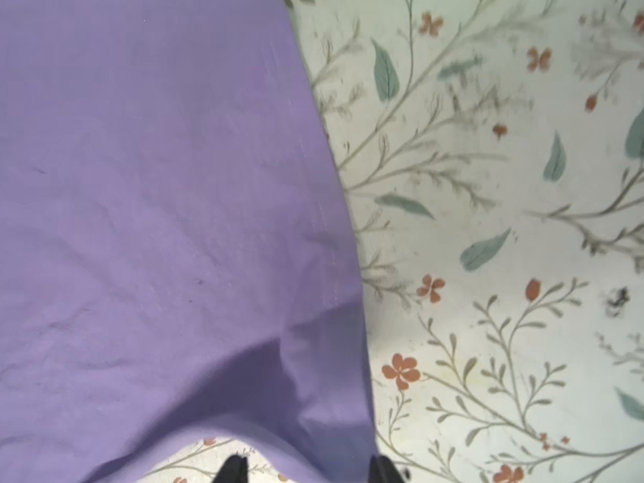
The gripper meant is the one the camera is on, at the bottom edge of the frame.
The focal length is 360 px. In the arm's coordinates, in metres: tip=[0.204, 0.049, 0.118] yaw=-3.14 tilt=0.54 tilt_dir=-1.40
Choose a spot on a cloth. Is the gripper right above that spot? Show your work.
Cloth: pixel (93, 290)
Going straight down, the gripper lands at: (324, 381)
Error right in the picture: about -0.139 m
Error up in the picture: about 0.048 m
Picture right, in the arm's axes = (cos(yaw), sin(yaw)) = (cos(-3.14), sin(-3.14)) = (-1.000, -0.002)
Picture up, in the arm's axes = (-sin(yaw), cos(yaw)) = (0.002, -1.000)
Move = error right * picture right + error up * picture up = -0.139 * (-1.000, -0.002) + 0.048 * (0.002, -1.000) = (0.139, -0.048) m
Target = tip + move = (0.204, 0.049) + (0.139, -0.048) = (0.343, 0.001) m
Length of the move = sqrt(0.139^2 + (-0.048)^2) = 0.147 m
Lined up (within 0.02 m)? 0.147 >= 0.02, so no
